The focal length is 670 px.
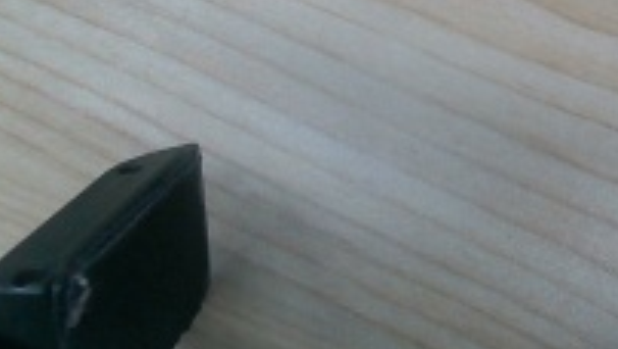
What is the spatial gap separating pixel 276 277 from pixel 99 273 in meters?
0.04

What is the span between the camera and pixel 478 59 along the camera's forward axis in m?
0.12

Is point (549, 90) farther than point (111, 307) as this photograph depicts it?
Yes

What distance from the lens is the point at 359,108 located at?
11.5cm

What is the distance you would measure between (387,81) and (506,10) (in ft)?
0.09

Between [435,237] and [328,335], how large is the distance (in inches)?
0.87

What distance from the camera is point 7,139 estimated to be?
0.12 metres

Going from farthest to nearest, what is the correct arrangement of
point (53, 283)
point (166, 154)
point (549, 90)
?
point (549, 90) > point (166, 154) > point (53, 283)

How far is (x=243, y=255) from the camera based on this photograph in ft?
0.35

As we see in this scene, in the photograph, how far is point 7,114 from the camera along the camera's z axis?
0.12 m

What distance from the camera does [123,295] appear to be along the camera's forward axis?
0.07m

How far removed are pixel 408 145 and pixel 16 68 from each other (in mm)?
73

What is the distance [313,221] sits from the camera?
0.11 meters

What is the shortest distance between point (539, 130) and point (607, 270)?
1.03 inches

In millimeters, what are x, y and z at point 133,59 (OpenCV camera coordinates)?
(-31, -21, 126)

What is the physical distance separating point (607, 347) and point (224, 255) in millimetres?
59

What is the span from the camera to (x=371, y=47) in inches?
4.75

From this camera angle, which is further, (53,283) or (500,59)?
(500,59)

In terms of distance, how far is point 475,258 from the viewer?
10.1cm

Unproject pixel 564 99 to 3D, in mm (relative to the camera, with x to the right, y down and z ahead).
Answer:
(45, -13, 111)

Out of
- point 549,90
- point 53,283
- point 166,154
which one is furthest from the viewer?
point 549,90

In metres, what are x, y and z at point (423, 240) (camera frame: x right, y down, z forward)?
(0.018, 0.010, 0.104)
